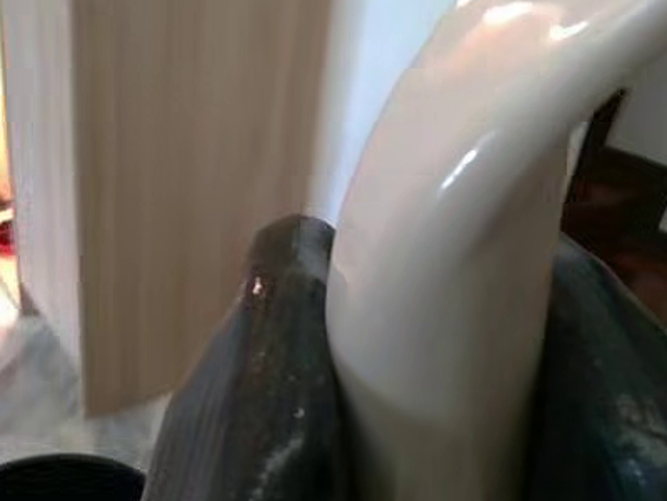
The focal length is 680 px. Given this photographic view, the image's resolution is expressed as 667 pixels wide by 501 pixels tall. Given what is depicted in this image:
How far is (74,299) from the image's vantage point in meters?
1.142

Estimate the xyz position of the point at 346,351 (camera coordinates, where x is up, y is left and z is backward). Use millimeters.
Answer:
(-9, -1, -62)

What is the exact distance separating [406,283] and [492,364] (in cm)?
1.2

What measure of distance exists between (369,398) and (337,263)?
13 mm

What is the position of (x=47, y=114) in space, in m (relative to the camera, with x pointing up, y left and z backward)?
(0.221, 0.466, -1.081)

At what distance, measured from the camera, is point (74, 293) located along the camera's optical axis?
113.5 cm

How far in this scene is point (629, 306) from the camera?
0.070 metres

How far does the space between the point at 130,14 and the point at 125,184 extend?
0.863 feet

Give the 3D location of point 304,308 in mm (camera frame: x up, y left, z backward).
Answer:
(-6, 3, -67)

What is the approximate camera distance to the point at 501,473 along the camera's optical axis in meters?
0.068

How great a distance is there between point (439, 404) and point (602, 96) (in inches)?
1.24

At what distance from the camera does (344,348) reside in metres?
0.062

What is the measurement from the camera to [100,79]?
0.987 metres

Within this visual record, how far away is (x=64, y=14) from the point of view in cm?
94.5

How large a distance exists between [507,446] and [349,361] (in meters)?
0.019

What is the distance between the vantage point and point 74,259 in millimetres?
1103

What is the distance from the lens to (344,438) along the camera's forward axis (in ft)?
0.214

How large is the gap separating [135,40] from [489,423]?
1.036 metres
